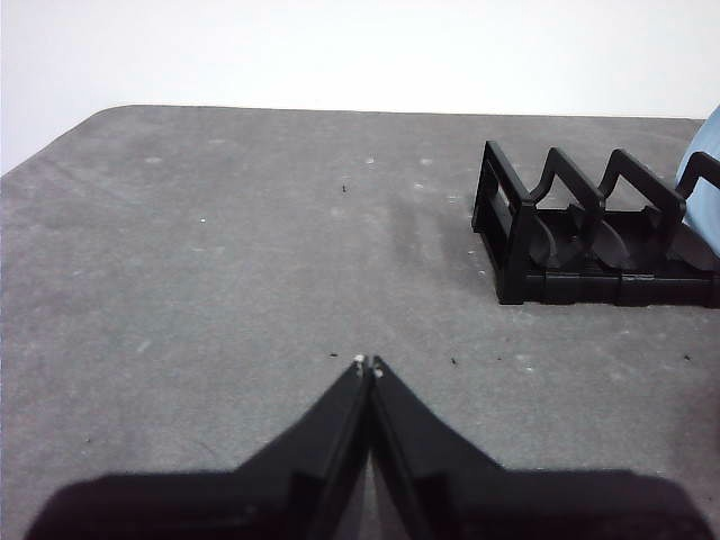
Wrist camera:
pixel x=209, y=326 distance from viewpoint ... 32.3 centimeters
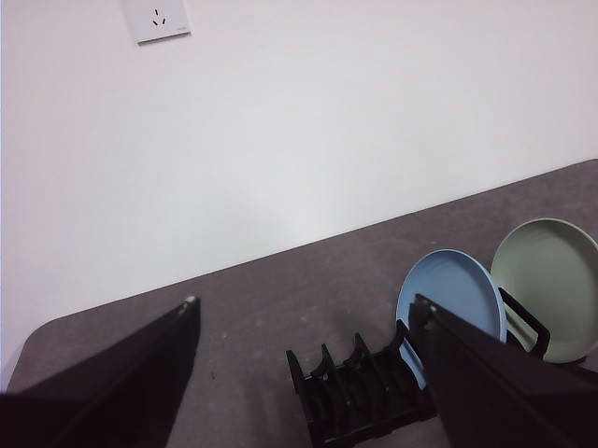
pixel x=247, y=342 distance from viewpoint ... 72.4 centimeters
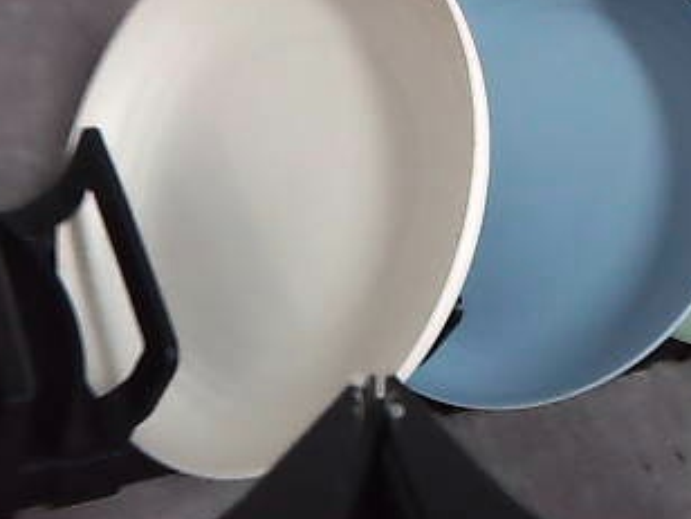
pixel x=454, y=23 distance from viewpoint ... 31.3 centimeters
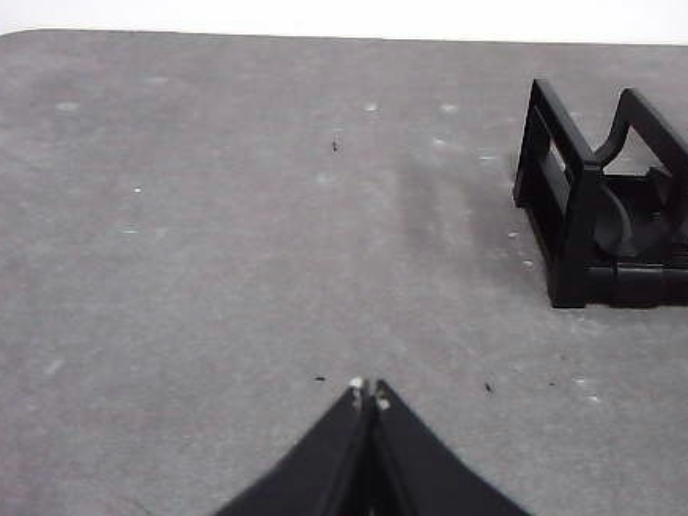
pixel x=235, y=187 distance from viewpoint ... 45.0 centimeters
